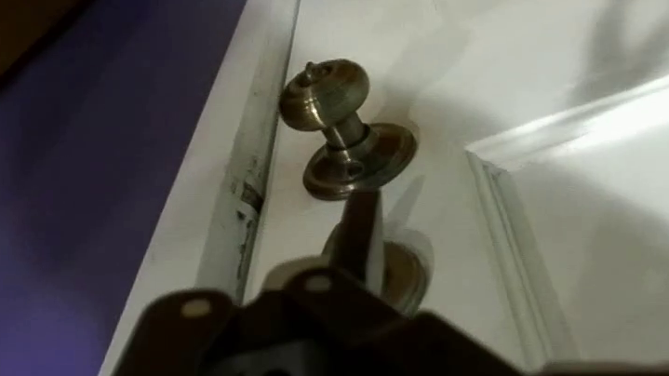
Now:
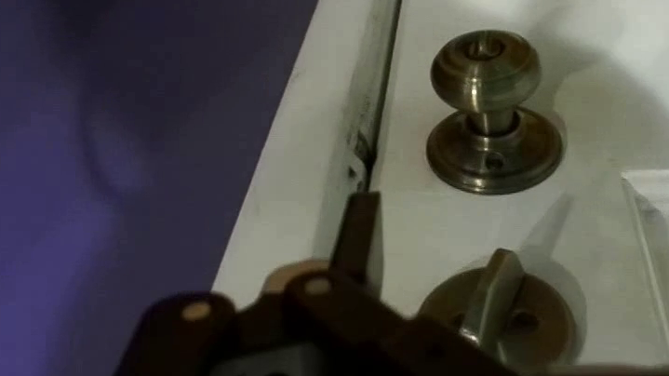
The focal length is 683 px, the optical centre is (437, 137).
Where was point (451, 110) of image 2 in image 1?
[321, 141]
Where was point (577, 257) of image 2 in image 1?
[427, 220]
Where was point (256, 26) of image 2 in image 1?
[162, 130]
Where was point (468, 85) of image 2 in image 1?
[308, 106]
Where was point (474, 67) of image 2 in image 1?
[308, 91]
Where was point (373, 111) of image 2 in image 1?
[261, 166]
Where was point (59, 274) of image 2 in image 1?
out of view
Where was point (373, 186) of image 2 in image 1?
[261, 221]
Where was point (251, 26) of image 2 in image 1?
[158, 131]
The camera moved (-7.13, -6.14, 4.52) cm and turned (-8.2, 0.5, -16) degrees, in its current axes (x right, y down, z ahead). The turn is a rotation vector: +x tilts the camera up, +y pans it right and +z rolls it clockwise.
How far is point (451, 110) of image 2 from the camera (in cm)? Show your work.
Same point in image 1: (321, 141)
Lens distortion: small
Without the rotation = (321, 141) rotated by (8.2, -0.5, 16) degrees = (331, 10)
Parallax in x = 331 - 451 = -120 px
Pixels from centre = 331 - 437 = -106 px
Depth = (focal length * move right - pixels from centre * move ahead) / parallax = (683 * (-7.13) - (-106) * 4.52) / (-120) = (-4869.79 - (-479.12)) / (-120) = -4390.67 / (-120) = 36.6 cm
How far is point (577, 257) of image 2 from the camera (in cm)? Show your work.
Same point in image 1: (427, 220)
Lens distortion: small
Without the rotation = (427, 220) rotated by (8.2, -0.5, 16) degrees = (412, 116)
Parallax in x = 412 - 577 = -165 px
Pixels from centre = 412 - 437 = -25 px
Depth = (focal length * move right - pixels from centre * move ahead) / parallax = (683 * (-7.13) - (-25) * 4.52) / (-165) = (-4869.79 - (-113)) / (-165) = -4756.79 / (-165) = 28.8 cm
